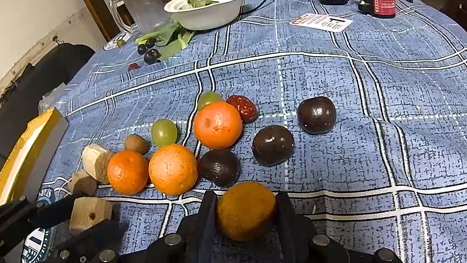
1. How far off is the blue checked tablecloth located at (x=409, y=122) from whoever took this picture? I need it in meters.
0.138 m.
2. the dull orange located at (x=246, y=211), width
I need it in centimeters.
2.8 cm.
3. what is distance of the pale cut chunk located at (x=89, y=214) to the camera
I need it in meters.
0.125 m.
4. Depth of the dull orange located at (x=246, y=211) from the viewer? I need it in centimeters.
10.2 cm.
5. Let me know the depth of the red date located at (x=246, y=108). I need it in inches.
6.7 in.
